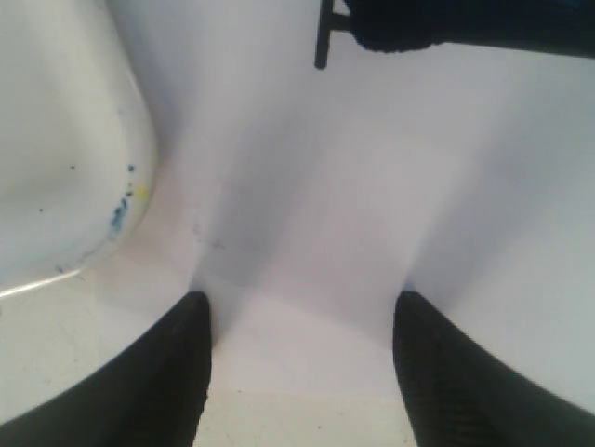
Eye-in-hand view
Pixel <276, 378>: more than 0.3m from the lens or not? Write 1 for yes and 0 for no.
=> 0
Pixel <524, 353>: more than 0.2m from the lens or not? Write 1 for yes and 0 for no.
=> 0
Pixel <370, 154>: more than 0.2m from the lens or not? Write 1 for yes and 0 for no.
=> 0
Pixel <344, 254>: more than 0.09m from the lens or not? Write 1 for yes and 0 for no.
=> 1
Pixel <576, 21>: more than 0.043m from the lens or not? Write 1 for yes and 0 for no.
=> 1
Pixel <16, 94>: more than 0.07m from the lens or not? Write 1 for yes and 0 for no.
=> 1
